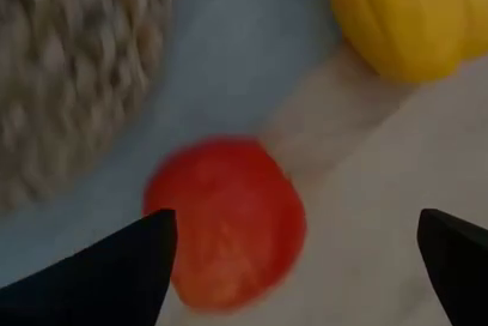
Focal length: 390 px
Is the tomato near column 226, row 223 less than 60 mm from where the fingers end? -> yes
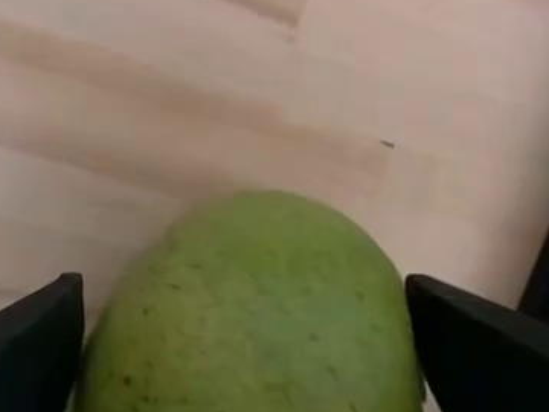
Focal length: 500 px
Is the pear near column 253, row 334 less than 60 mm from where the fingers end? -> yes
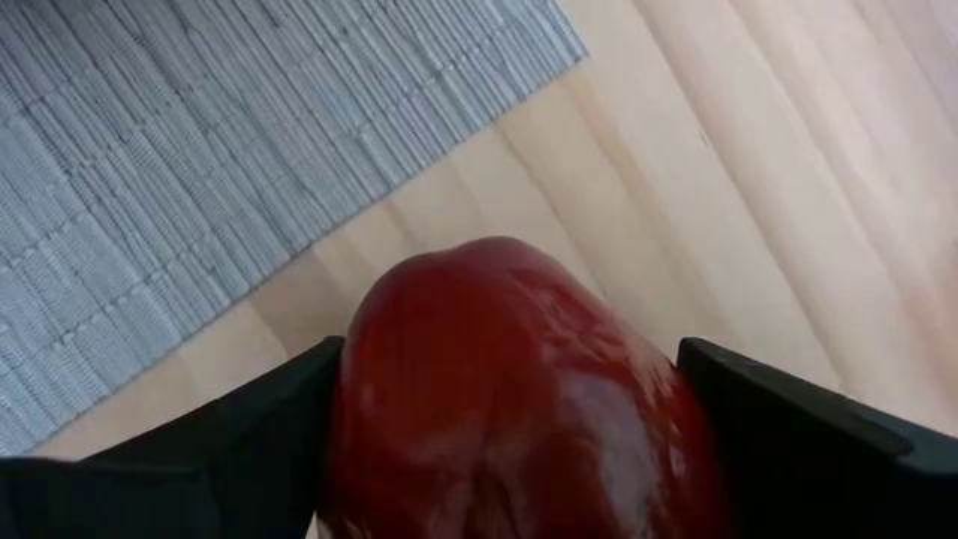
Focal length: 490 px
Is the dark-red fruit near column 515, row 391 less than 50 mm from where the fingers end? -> yes
